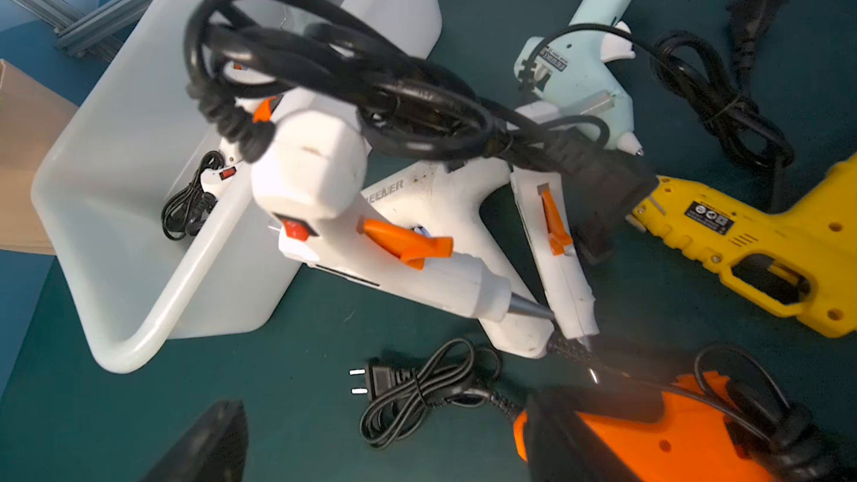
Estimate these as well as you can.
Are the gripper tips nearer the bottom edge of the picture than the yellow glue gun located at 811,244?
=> yes
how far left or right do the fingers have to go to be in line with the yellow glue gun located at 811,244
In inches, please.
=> 8.2 right
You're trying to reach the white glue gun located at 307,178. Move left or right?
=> left
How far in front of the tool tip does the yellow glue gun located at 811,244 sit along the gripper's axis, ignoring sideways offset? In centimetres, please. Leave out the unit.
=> 10.2
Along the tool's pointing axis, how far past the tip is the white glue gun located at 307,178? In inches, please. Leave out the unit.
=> 1.9
